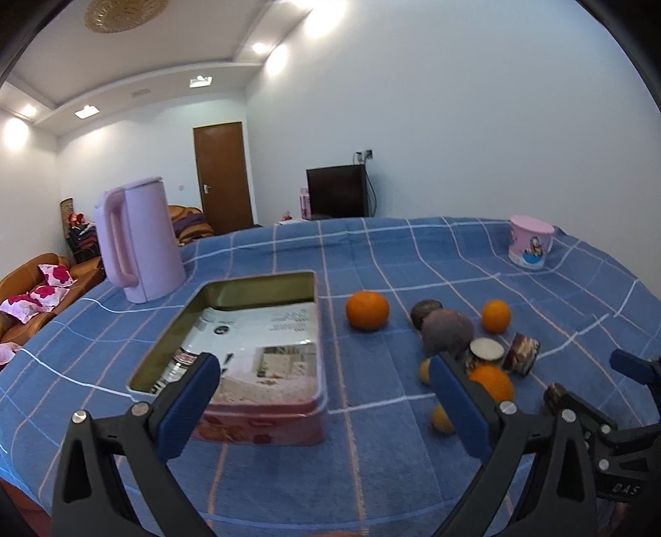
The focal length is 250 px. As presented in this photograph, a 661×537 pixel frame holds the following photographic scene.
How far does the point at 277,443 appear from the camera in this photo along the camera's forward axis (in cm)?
14.3

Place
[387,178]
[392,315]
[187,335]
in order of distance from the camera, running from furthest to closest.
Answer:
[387,178], [392,315], [187,335]

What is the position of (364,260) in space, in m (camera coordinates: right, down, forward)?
(0.071, -0.039, 0.438)

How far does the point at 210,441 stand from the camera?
0.473 ft

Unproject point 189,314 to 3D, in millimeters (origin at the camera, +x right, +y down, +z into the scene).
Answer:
(-151, 35, 254)

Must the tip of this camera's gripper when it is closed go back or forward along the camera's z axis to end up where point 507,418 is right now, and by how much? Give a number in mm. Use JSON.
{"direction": "back", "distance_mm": 76}

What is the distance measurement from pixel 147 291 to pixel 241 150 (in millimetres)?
4282

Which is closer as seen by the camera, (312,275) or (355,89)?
(312,275)

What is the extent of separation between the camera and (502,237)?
0.442 meters

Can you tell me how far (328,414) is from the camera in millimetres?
170

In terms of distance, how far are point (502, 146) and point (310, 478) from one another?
132.1 centimetres

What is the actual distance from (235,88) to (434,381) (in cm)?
488.6

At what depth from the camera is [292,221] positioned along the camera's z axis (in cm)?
235.9

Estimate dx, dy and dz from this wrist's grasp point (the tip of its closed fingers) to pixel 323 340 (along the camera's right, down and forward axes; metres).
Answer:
(0.000, 0.025, 0.124)

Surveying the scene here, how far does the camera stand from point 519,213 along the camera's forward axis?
2.848ft

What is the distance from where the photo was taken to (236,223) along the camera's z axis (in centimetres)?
418.6

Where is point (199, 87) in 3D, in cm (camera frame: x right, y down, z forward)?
(-199.5, -313.8, 278.2)

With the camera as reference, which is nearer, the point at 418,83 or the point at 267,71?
the point at 418,83

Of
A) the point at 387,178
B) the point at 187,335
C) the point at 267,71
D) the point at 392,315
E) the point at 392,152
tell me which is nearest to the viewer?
the point at 187,335

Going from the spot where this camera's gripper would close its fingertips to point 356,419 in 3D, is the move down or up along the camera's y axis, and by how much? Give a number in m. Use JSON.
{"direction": "down", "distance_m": 0.064}

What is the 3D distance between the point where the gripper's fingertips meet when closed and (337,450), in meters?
0.076

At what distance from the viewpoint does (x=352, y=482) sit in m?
0.116

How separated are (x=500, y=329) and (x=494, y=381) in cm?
10.4

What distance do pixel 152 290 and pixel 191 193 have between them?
399.2 cm

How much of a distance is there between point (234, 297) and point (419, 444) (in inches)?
10.71

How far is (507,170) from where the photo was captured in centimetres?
84.7

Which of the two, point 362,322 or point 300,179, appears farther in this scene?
point 300,179
